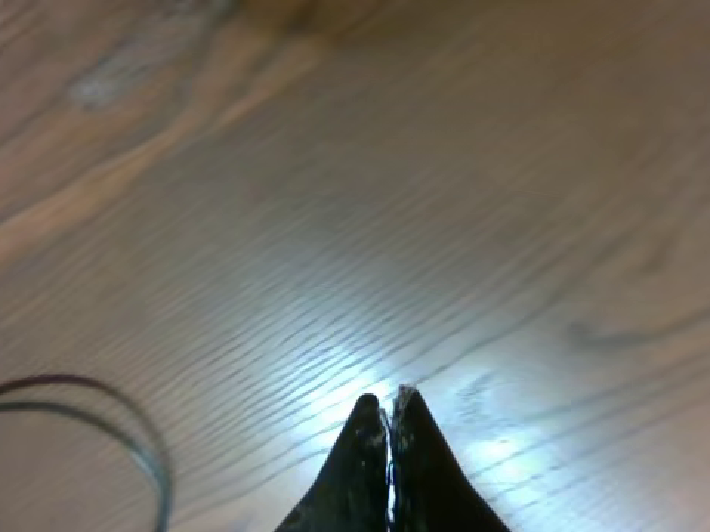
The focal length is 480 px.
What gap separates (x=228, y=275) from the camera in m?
0.242

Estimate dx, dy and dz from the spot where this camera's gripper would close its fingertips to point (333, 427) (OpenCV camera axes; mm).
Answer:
(-16, 54, 169)

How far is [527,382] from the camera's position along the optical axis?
0.851 feet

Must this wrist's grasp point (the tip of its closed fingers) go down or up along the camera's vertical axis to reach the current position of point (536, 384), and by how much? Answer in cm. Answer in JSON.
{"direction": "down", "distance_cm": 3.1}

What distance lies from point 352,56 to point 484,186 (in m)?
0.087

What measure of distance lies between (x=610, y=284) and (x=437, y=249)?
9.5cm

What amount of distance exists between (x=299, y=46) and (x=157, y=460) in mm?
227

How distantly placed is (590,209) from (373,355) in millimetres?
134

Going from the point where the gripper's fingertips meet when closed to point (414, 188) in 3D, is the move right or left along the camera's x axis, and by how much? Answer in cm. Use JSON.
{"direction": "right", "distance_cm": 2.5}

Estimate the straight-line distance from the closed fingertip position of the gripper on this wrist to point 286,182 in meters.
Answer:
0.160

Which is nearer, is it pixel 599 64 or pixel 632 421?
pixel 599 64

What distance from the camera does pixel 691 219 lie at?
23.9 cm

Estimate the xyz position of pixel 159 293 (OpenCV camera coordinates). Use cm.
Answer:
(-9.7, 1.4, 24.3)

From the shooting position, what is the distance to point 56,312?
0.244 meters

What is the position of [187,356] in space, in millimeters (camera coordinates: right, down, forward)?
(-86, 47, 252)

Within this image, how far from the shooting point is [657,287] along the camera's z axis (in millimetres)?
248

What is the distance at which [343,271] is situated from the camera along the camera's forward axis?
242 mm

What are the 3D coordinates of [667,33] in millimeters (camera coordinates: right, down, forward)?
(148, -110, 217)

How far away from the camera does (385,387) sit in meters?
0.259

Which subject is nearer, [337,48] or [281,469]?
[337,48]

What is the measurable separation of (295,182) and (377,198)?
0.041m

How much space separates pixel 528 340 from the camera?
0.254m

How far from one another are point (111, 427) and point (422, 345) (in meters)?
0.171

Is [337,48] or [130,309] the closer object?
[337,48]

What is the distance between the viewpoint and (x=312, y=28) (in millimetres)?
215
